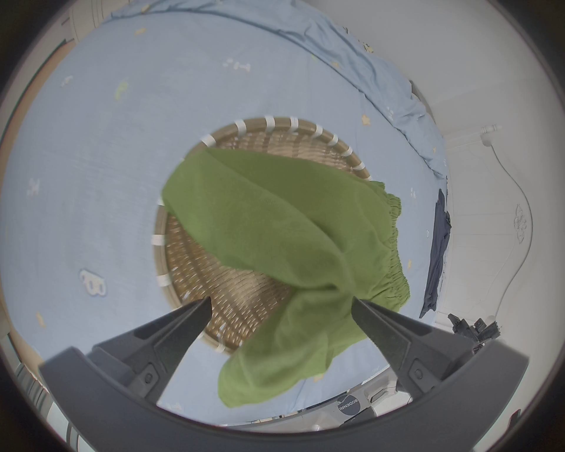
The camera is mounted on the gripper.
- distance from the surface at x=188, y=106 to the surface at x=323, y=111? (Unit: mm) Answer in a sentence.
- The estimated distance from the surface at x=323, y=111 to the surface at x=188, y=106 is 246 mm.
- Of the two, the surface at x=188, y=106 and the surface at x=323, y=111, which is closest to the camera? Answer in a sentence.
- When the surface at x=188, y=106 and the surface at x=323, y=111 are compared by distance to the camera, the closer is the surface at x=188, y=106.
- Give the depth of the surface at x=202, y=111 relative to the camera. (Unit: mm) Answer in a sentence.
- In camera coordinates, the surface at x=202, y=111 has a depth of 171 mm.
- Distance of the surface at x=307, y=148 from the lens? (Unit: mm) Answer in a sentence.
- From the viewpoint of this photo, the surface at x=307, y=148 is 153 mm away.
